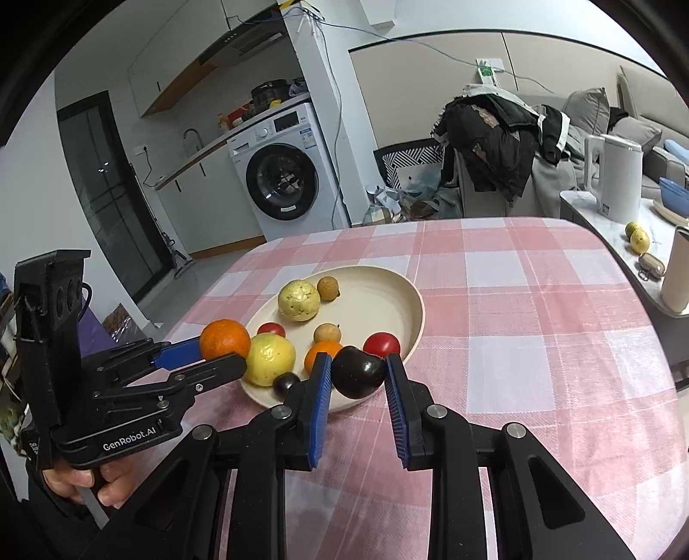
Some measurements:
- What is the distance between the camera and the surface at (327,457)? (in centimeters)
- 17.1 centimeters, roughly.
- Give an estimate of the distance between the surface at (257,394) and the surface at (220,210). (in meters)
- Estimated: 1.970 meters.
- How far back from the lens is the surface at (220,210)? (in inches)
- 69.0 inches or so.
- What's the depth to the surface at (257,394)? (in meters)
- It's 0.206 meters away.
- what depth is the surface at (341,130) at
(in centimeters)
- The depth is 114.4 centimeters.
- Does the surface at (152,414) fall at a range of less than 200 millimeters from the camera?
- Yes.
